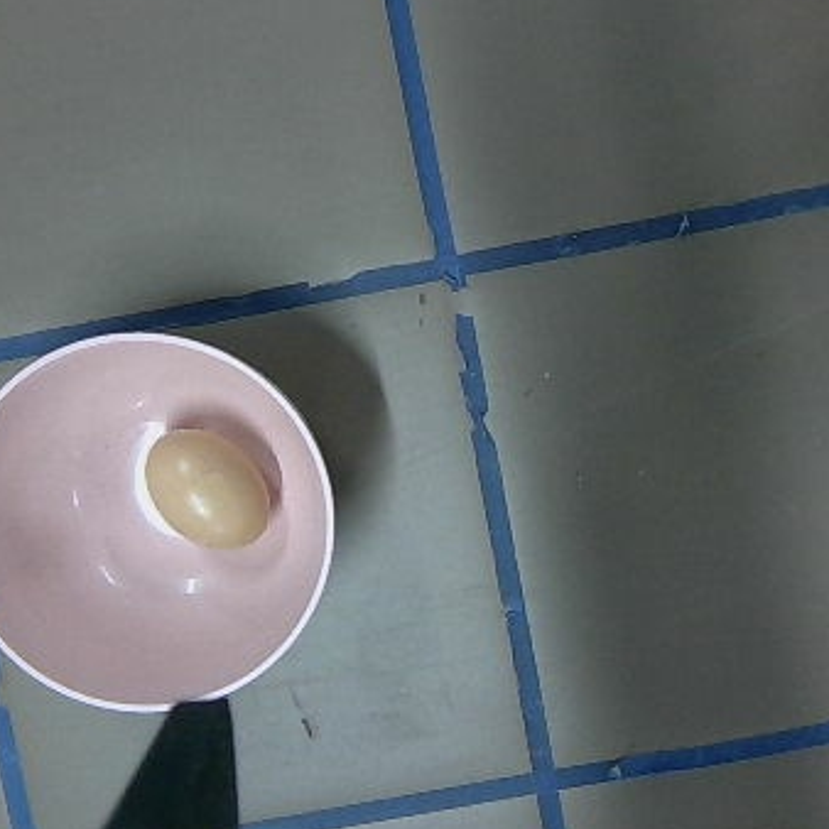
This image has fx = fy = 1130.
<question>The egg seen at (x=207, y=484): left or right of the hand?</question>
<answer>Left, that's it.</answer>
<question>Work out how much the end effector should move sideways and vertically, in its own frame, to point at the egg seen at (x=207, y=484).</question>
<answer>The gripper should go 5.0 inches to the left and 1.7 inches down.</answer>
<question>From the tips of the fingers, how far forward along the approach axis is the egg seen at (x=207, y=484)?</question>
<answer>About 12.1 inches, forward only.</answer>
